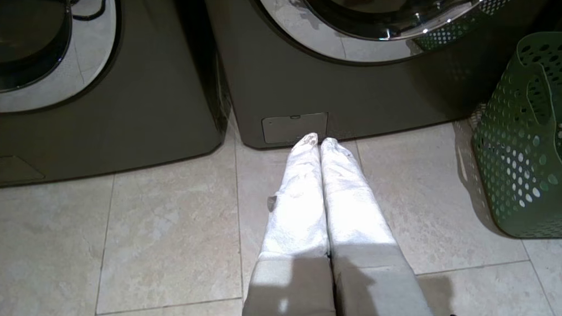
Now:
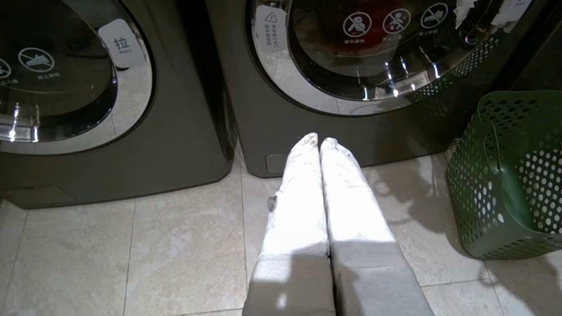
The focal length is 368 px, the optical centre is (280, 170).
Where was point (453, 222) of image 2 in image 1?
[482, 196]
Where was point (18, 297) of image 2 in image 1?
out of view
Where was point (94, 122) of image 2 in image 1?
[46, 71]
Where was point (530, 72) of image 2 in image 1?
out of view
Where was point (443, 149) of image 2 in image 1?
[466, 115]
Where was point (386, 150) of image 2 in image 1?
[403, 113]
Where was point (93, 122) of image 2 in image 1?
[44, 71]
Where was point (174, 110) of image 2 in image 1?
[149, 56]
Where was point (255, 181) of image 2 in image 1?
[251, 153]
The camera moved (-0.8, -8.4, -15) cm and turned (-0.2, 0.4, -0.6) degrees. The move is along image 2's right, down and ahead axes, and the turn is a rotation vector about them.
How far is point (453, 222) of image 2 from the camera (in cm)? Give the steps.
In image 1: (482, 196)
Lens distortion: small
Corrected for the turn = (482, 196) rotated by (0.2, -0.4, 0.6) degrees = (478, 197)
Parallax in x = 478 - 453 = 25 px
Pixels from centre = 478 - 280 = 198 px
Depth = (focal length * move right - pixels from centre * move ahead) / parallax = (368 * (-0.8) - 198 * (-15)) / 25 = (-294.4 - (-2970)) / 25 = 2675.6 / 25 = 107.0 cm
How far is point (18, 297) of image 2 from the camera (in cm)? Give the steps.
In image 1: out of view, so can't triangulate
Depth ~ 101.0 cm
